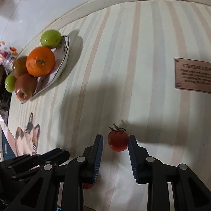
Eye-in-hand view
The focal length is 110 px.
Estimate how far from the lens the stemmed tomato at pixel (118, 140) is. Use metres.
About 0.119 m

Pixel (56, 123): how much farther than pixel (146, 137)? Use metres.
About 0.088 m

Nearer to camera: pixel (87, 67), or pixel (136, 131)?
Pixel (136, 131)

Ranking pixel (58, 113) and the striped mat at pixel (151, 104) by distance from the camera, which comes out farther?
Pixel (58, 113)

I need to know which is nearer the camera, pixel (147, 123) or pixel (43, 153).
Pixel (147, 123)

